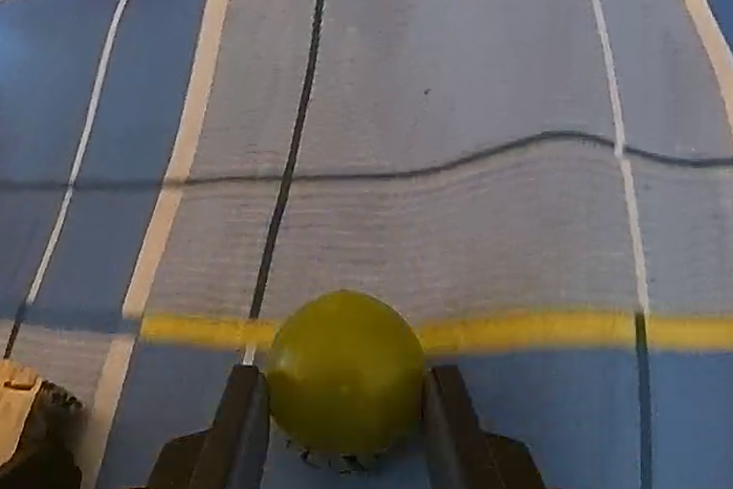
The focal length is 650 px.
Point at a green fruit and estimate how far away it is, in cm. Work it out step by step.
Pixel: (342, 367)
Edge pixels: (335, 454), (353, 291)
Apparent span = √((353 − 335)² + (454 − 291)²) = 164 px
Physical span ≈ 3.2 cm
Distance from the camera = focal length × physical span / apparent span = 650 × 3.2 / 164 = 12.7 cm
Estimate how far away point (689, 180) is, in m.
0.146
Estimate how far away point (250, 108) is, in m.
0.198
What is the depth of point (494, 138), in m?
0.164
